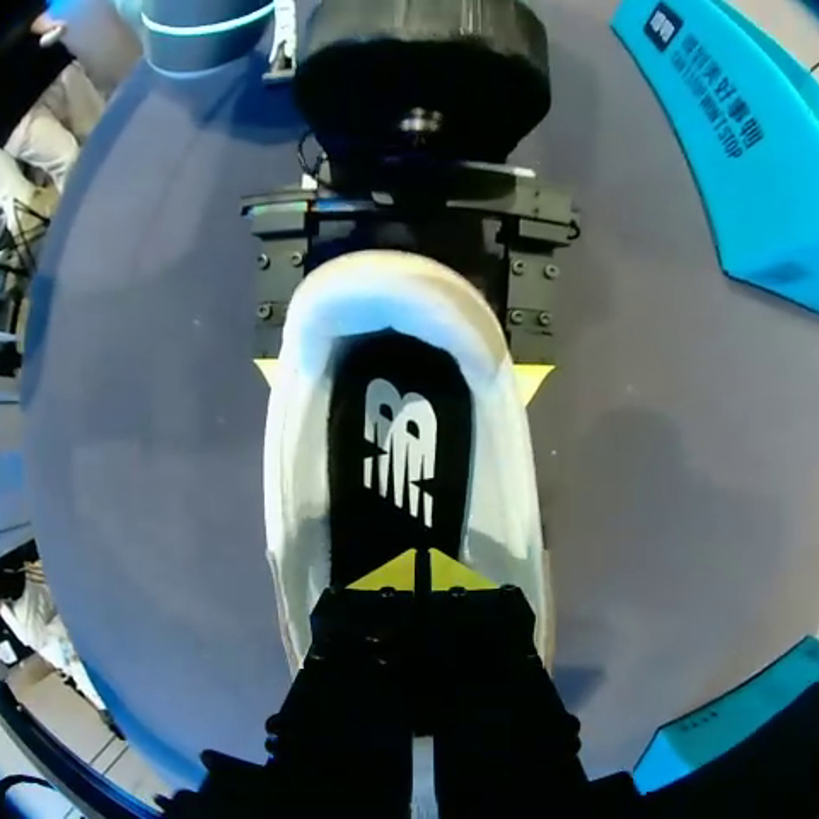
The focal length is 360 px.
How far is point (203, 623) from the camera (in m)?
0.189
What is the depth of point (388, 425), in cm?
14.1
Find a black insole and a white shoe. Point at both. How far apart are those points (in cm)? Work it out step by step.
Black insole: pixel (403, 401), depth ≈ 13.9 cm
White shoe: pixel (398, 451), depth ≈ 14.2 cm
Gap in the image plane ≈ 2.0 cm
Depth gap = 14.2 - 13.9 = 0.3 cm
Straight-line distance = √(gap in the image plane² + depth gap²) = √(2.0² + 0.3²) = 2.0 cm
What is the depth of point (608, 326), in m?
0.183
